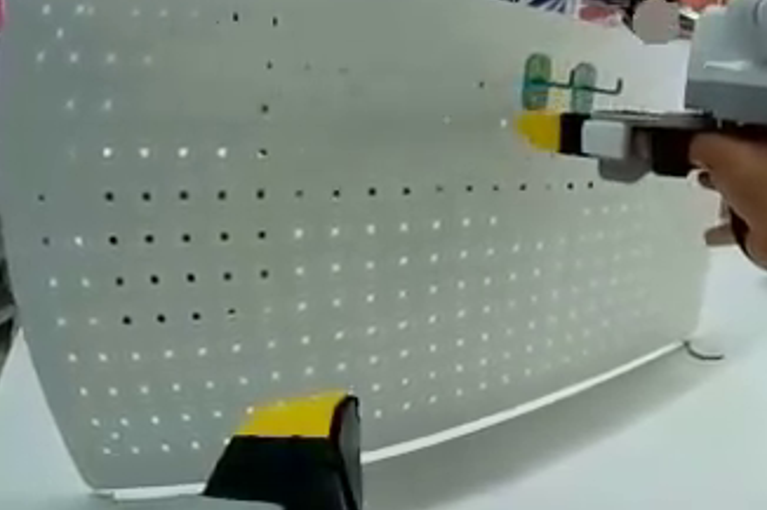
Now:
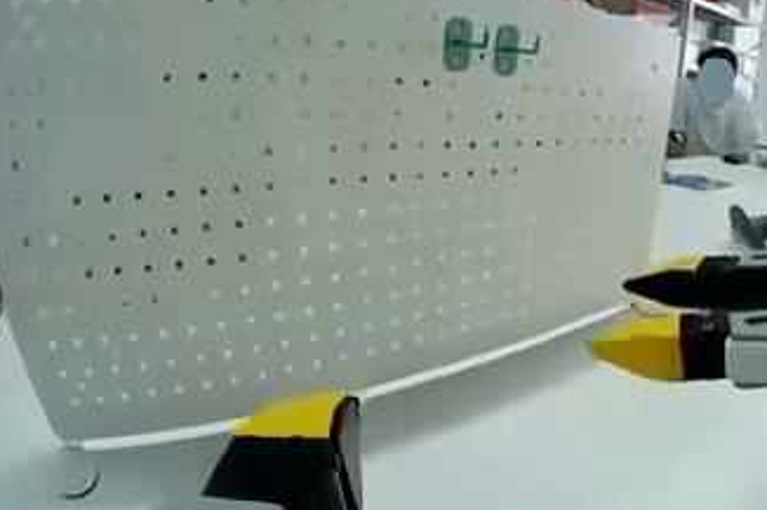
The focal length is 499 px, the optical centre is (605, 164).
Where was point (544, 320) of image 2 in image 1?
[604, 361]
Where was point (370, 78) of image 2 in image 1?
[448, 115]
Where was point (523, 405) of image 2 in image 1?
[591, 450]
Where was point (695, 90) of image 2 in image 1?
hidden
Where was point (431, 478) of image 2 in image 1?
out of view
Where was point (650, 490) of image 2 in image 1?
out of view
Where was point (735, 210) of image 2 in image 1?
out of view
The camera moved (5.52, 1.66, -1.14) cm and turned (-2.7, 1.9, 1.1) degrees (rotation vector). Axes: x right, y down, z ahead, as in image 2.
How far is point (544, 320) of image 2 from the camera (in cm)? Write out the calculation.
Same point in image 1: (604, 361)
Lens distortion: too large to triangulate
Depth: about 54.3 cm
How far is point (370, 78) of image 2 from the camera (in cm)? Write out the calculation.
Same point in image 1: (448, 115)
Lens distortion: too large to triangulate
Depth: about 34.1 cm
